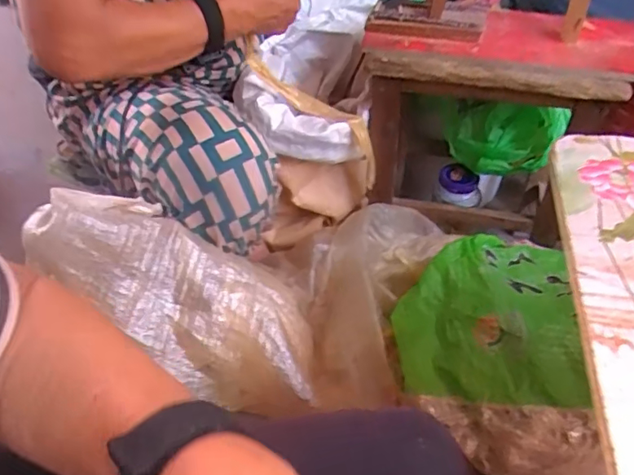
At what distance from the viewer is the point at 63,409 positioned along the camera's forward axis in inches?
10.00

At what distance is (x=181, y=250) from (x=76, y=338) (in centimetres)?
31.5

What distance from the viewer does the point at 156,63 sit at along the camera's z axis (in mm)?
656

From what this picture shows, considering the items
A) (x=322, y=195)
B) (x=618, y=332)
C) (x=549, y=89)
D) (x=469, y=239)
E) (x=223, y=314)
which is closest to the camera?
(x=618, y=332)

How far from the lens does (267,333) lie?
0.600 meters

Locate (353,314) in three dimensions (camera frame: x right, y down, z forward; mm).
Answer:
(46, 97, 691)

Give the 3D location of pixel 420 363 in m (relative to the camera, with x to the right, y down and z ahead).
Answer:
(0.130, 0.158, 0.681)

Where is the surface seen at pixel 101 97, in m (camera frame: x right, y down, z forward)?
(-0.306, -0.199, 0.777)

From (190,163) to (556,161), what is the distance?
14.38 inches

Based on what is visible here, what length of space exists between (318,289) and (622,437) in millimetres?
496

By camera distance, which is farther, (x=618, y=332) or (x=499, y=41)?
(x=499, y=41)

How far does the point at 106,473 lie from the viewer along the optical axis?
10.14 inches

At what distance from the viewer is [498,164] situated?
0.875 metres

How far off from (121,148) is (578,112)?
0.581m

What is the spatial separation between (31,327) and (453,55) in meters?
0.622

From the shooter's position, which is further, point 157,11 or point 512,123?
point 512,123

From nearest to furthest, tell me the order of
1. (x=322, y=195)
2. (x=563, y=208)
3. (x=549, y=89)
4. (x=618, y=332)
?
(x=618, y=332) → (x=563, y=208) → (x=549, y=89) → (x=322, y=195)

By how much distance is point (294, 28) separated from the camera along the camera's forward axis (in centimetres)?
88.3

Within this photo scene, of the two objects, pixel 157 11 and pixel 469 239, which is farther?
pixel 469 239

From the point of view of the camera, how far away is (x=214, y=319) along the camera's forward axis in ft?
1.952

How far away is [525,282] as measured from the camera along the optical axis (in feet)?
2.435

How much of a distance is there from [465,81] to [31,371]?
0.608 meters

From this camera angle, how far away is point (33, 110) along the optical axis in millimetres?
1288
